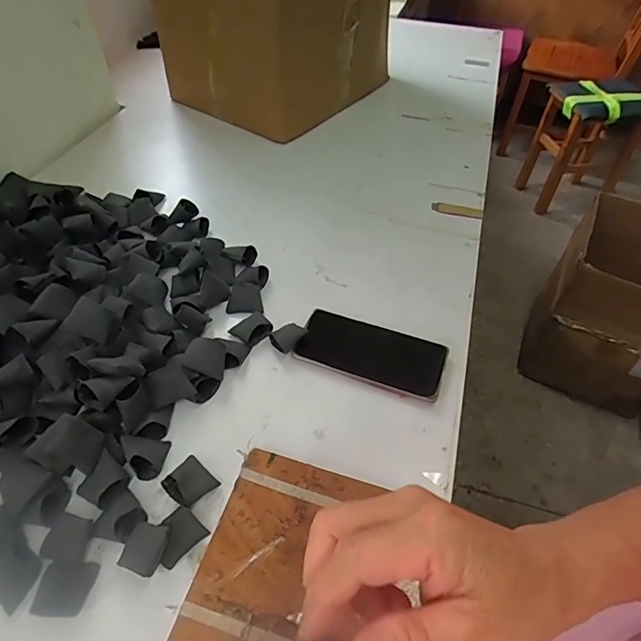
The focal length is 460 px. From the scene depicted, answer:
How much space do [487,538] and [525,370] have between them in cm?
131.9

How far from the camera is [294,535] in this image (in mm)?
381

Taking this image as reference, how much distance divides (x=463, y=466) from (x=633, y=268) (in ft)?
2.594

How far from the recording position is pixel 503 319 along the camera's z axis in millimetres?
1654

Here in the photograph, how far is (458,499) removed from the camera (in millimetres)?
1202

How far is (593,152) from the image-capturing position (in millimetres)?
1975

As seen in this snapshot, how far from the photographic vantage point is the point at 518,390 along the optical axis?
56.70 inches

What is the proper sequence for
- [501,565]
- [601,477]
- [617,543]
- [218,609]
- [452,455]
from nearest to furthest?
1. [501,565]
2. [617,543]
3. [218,609]
4. [452,455]
5. [601,477]

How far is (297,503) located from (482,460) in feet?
3.288

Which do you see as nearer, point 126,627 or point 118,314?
point 126,627

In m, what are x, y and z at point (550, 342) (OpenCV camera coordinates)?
(0.639, 0.061, 1.276)

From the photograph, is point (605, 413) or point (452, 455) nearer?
point (452, 455)

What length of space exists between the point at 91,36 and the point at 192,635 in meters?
0.897

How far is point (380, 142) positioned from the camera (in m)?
0.821

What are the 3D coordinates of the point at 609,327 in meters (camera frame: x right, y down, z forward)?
(0.743, 0.018, 1.182)

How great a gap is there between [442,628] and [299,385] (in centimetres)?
32.7

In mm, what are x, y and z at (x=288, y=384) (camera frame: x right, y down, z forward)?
(-34, 68, 493)

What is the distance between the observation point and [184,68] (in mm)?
851

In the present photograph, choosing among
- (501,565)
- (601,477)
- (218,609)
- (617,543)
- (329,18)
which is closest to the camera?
(501,565)

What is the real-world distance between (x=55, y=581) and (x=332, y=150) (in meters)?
0.724

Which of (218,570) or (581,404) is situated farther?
(581,404)

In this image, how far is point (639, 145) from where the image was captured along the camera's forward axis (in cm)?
205.9

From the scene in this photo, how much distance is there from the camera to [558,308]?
1215mm
